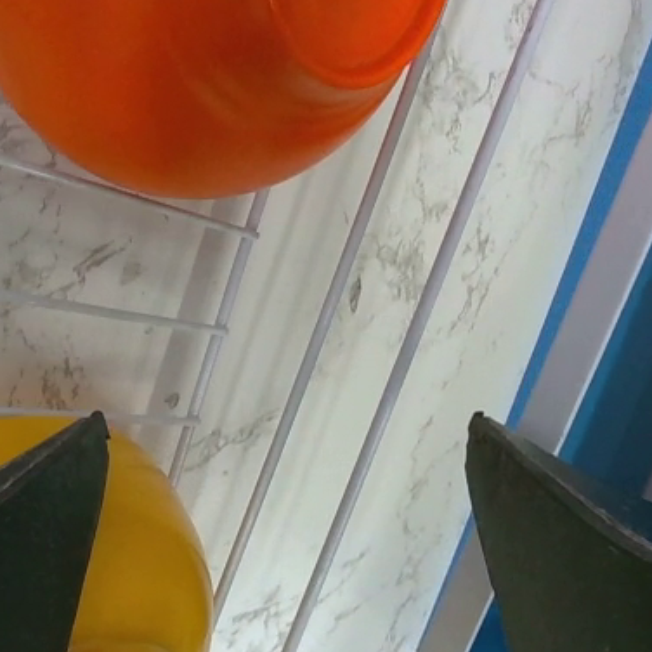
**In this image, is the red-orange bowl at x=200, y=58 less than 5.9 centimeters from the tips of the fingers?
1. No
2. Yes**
1.

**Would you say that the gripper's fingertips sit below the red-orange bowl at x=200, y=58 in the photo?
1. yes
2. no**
1.

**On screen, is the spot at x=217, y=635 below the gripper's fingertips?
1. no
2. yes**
2.

